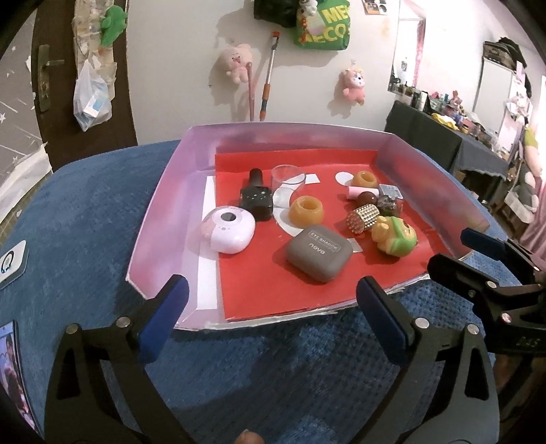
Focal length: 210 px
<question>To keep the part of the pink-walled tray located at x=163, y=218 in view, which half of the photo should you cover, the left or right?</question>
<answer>right</answer>
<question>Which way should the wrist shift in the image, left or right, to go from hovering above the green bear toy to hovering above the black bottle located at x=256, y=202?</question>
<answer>left</answer>
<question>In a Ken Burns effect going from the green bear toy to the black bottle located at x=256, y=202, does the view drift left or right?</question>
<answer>left</answer>
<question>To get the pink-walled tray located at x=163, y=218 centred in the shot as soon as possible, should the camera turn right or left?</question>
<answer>left</answer>
